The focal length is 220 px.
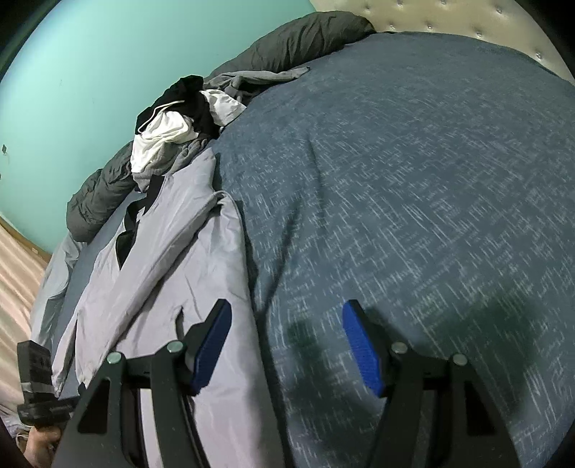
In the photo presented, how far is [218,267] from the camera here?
215 millimetres

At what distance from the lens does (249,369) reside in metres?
0.137

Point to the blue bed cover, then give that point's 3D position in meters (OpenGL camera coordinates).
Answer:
[413, 180], at (0.109, 0.059, -0.164)

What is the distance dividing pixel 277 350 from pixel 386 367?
101 millimetres

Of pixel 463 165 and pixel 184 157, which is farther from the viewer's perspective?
pixel 184 157

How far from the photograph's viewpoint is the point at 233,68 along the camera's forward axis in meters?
0.615

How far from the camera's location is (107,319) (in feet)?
0.875

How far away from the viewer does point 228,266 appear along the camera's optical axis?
211 millimetres

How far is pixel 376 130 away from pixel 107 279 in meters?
0.544

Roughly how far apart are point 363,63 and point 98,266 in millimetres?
855

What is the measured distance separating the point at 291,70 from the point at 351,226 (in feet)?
2.353

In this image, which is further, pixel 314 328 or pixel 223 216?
pixel 223 216

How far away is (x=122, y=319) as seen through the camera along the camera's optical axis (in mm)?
234

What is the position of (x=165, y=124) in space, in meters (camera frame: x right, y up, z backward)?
(-0.360, 0.363, -0.507)

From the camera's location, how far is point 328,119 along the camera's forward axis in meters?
0.298

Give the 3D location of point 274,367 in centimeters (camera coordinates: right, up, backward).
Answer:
(-1.0, -8.6, -14.4)

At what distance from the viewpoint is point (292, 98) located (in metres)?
0.445

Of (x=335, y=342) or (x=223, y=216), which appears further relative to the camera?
(x=223, y=216)
